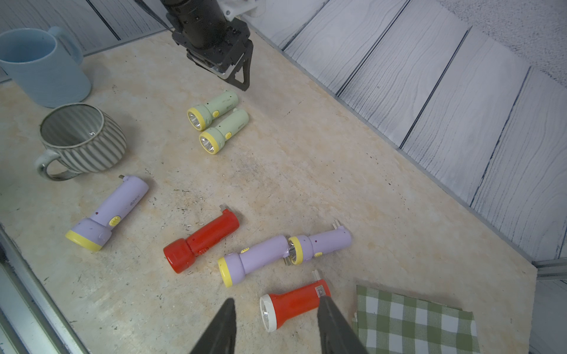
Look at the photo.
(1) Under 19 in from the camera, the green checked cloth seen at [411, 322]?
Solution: Yes
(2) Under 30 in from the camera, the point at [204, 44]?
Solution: Yes
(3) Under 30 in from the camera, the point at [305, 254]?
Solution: Yes
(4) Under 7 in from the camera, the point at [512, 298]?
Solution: No
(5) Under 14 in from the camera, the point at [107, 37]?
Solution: No
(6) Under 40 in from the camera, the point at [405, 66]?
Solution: Yes
